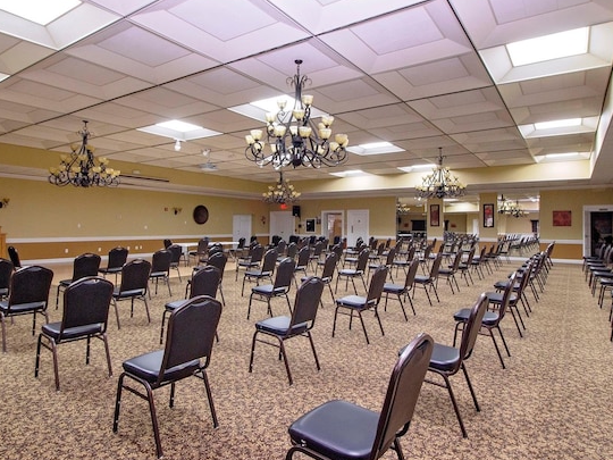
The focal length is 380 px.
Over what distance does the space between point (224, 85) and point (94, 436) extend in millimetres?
4515

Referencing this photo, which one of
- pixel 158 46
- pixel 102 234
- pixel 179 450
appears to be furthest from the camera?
pixel 102 234

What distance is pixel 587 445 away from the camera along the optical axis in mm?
2476

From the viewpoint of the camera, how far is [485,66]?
4704 mm

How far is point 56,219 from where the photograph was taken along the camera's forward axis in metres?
11.8

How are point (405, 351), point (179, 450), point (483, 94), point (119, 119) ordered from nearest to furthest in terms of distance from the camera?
point (405, 351), point (179, 450), point (483, 94), point (119, 119)

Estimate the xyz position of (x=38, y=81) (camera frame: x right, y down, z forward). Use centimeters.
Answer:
(-377, -208, 516)

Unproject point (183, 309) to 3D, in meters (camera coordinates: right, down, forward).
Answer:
(-0.73, 0.47, 2.20)

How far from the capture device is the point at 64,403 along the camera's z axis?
2821mm

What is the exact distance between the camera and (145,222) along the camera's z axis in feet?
47.2

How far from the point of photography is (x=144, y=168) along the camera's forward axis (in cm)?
1251

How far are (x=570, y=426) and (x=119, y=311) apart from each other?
557cm

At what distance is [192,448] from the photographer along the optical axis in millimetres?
2331

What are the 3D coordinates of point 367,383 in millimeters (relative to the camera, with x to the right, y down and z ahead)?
(528, 1344, 3341)

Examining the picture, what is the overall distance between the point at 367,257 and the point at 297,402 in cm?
478

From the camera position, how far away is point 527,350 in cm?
430

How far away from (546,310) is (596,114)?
351 centimetres

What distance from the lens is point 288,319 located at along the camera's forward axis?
3.59m

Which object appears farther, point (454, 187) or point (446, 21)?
point (454, 187)

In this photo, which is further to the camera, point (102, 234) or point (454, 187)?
point (102, 234)

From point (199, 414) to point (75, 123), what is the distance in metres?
7.00

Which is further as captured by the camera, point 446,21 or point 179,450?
point 446,21

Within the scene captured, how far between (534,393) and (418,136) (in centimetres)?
624
